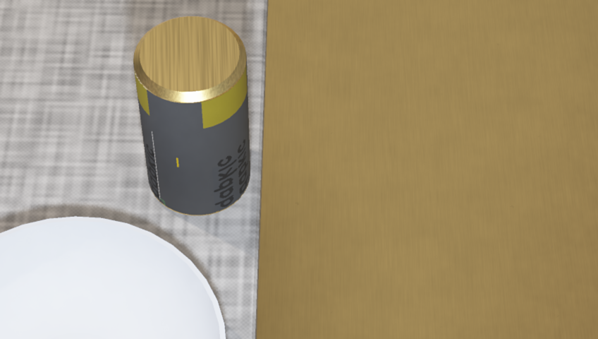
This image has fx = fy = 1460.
Need depth of the surface at 240,134 from the camera. In cm, please. 88.1
Tell me the distance between the surface at 431,20 and the can at 194,114. In cm, please. 130.2
Order the surface at 234,81 and the surface at 271,158 by distance to the camera: which is closest? surface at 234,81
